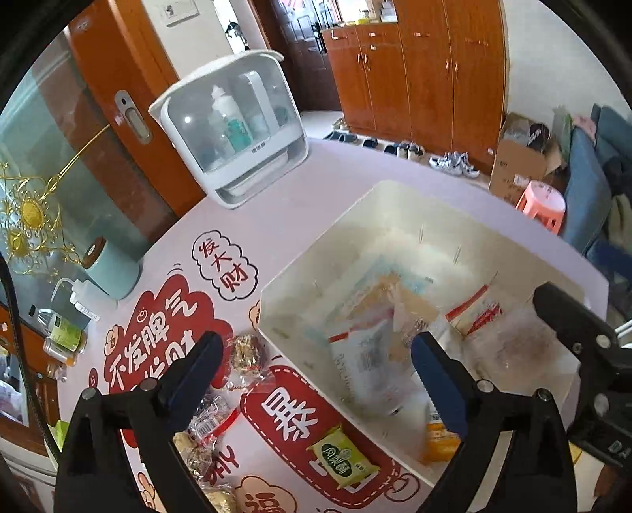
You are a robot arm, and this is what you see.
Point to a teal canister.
(111,268)
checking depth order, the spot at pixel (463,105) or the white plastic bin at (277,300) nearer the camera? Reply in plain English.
The white plastic bin at (277,300) is closer.
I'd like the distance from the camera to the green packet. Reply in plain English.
The camera is 185 millimeters from the green packet.
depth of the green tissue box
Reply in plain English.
I don't see a green tissue box.
